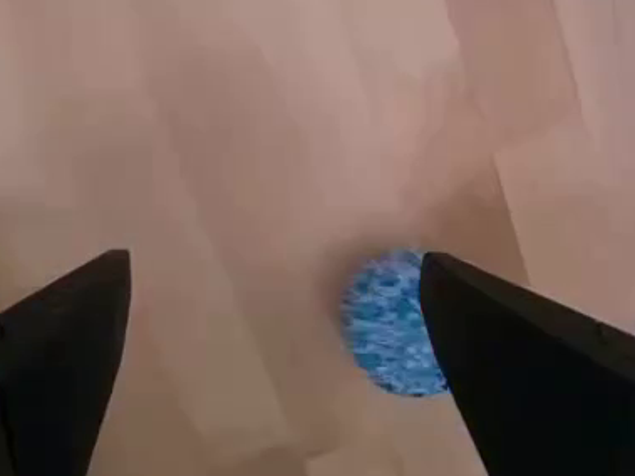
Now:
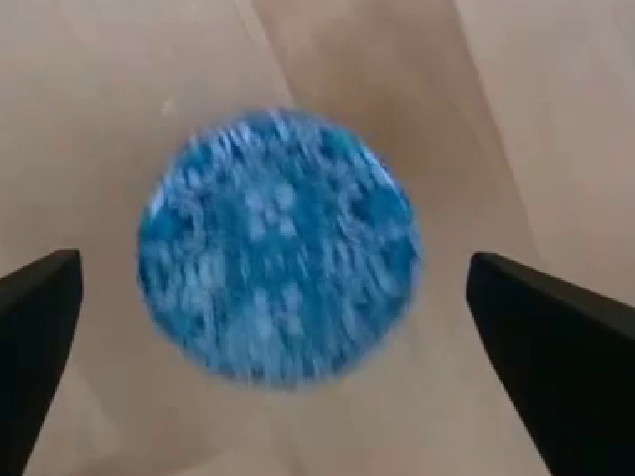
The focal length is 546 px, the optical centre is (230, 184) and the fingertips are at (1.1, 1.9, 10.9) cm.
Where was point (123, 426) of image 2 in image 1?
[292, 420]
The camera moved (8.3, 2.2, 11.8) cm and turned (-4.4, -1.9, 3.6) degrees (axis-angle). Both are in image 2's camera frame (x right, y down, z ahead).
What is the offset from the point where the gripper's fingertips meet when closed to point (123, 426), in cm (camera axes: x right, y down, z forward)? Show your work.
Match in image 1: (292, 420)
Lens distortion: small
Corrected for the turn = (292, 420) rotated by (4.4, 1.9, -3.6) degrees = (321, 368)
Shift in x = 321 - 123 = 198 px
Pixels from centre = 321 - 230 = 91 px
Depth = (focal length × move right - pixels from centre × move ahead) / shift = (546 × 8.3 - 91 × 11.8) / 198 = (4531.8 - 1073.8) / 198 = 3458 / 198 = 17.5 cm
Right of the camera = (x - centre x) × depth / focal length = (123 - 230) × 17.5 / 546 = -3.4 cm
Down from the camera = (y - centre y) × depth / focal length = (426 - 184) × 17.5 / 546 = 7.8 cm
From the fingertips = (right, down, depth) - fingertips = (-3.4, 7.8, 17.5) - (1.1, 1.9, 10.9) = (-4.5, 5.9, 6.6) cm
Would the fingertips close on that exact spot? no
